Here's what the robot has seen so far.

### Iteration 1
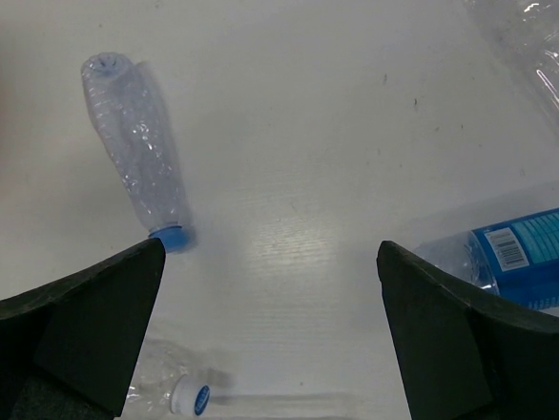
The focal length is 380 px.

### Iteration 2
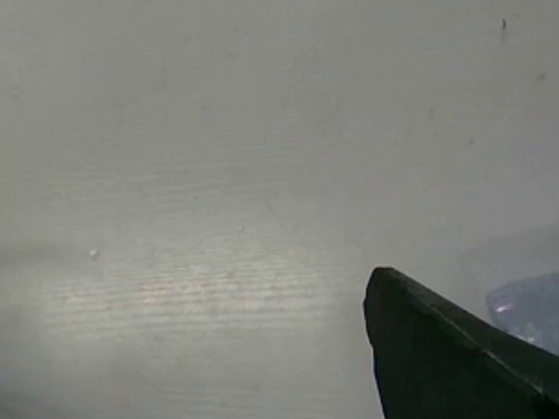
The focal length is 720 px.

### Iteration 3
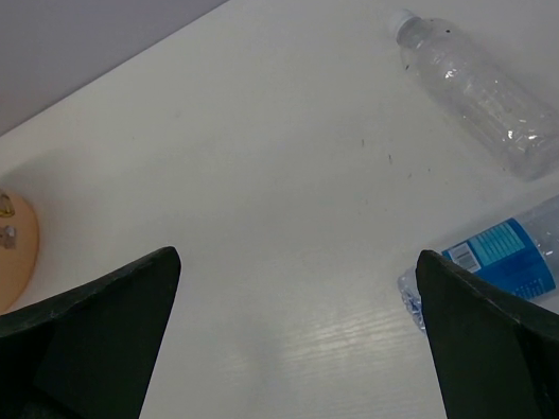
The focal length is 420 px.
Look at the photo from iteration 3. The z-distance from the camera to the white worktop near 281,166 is 481 mm.
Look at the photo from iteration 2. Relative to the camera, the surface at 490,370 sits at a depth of 94 mm.
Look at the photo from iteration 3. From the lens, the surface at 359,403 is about 380 mm away.
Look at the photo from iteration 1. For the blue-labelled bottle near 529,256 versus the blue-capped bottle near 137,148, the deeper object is the blue-capped bottle.
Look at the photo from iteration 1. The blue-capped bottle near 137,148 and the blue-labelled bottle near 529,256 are 369 mm apart.
